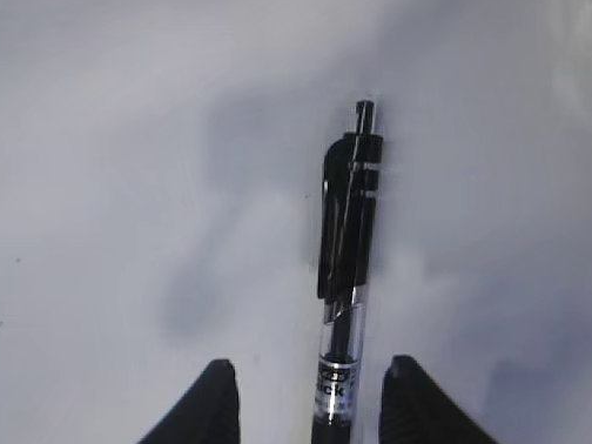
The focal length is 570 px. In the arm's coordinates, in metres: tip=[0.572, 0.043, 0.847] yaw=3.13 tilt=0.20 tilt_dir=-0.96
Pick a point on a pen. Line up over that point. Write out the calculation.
Pen: at (344, 348)
Going straight down, the gripper lands at: (322, 299)
Gap right in the picture: about 0.007 m
Gap up in the picture: about -0.014 m
Picture right, in the arm's axes = (cos(yaw), sin(yaw)) = (cos(3.13), sin(3.13)) = (-1.000, 0.012)
Picture up, in the arm's axes = (-sin(yaw), cos(yaw)) = (-0.012, -1.000)
Move = gap right * picture right + gap up * picture up = 0.007 * (-1.000, 0.012) + (-0.014) * (-0.012, -1.000) = (-0.007, 0.014) m
Target = tip + move = (0.572, 0.043) + (-0.007, 0.014) = (0.565, 0.057) m
Length of the move = sqrt((-0.007)^2 + 0.014^2) = 0.016 m
Already lined up (within 0.02 m)? 0.016 < 0.02, so yes
